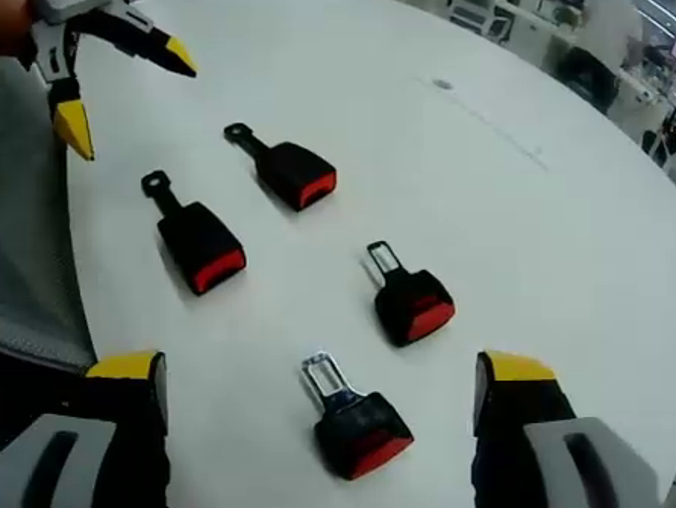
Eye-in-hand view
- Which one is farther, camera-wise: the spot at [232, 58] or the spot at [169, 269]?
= spot at [232, 58]
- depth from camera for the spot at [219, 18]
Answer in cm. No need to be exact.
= 64
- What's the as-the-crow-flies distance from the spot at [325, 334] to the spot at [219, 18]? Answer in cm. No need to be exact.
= 84
